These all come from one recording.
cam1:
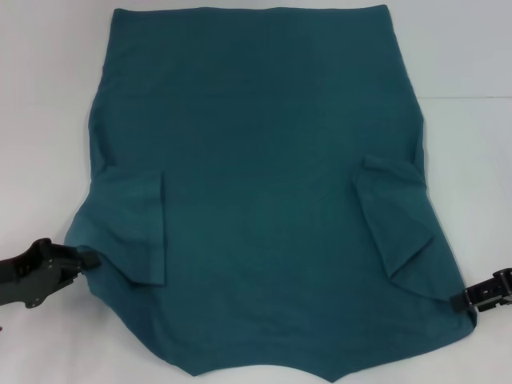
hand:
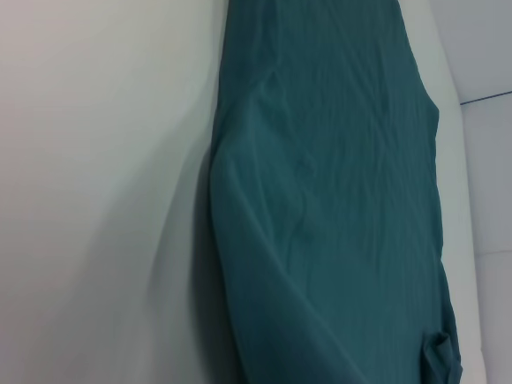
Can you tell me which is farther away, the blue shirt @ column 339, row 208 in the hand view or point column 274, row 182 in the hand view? The blue shirt @ column 339, row 208 in the hand view is further away.
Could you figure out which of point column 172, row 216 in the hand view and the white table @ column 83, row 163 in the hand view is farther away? That's point column 172, row 216 in the hand view.
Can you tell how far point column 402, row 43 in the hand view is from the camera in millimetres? Approximately 692 mm.
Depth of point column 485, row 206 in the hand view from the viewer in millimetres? I'd estimate 1085 mm.
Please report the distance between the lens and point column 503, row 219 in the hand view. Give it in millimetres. Approximately 1049 mm.
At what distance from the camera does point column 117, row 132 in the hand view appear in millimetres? 189 mm.
